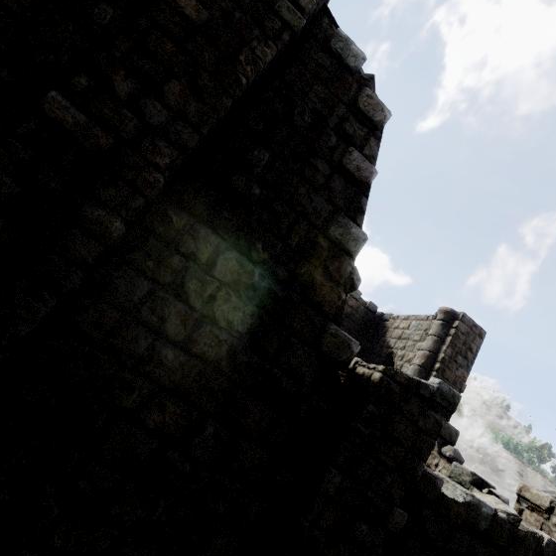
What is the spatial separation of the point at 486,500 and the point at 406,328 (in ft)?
26.7

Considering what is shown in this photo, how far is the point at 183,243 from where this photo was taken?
4029 mm

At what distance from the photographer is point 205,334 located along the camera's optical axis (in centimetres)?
403

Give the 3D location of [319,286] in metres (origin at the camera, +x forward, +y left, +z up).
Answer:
(4.52, -0.59, -0.13)

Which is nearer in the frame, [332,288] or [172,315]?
[172,315]

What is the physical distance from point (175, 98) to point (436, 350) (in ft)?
34.7

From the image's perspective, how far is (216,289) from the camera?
411 centimetres

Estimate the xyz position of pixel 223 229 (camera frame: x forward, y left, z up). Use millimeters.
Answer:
(4184, 705, 623)

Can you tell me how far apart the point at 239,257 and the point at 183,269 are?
0.72 meters

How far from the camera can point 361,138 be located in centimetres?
489

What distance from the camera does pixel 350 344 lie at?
4.55 meters

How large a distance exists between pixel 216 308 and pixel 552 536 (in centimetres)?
730

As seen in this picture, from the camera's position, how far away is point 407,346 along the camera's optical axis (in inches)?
490

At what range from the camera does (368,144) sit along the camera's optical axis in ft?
16.2

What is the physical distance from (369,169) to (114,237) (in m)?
3.65

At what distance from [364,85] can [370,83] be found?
0.12 meters

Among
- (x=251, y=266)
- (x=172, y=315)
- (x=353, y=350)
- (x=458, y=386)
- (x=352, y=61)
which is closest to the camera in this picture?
(x=172, y=315)

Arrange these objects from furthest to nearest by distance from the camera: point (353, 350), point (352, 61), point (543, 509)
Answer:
point (543, 509)
point (352, 61)
point (353, 350)

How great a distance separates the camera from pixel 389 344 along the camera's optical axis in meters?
13.5

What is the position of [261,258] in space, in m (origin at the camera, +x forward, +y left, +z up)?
(4.30, 0.22, 0.25)

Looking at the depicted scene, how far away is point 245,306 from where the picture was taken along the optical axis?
420 centimetres

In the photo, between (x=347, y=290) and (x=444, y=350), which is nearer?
(x=347, y=290)
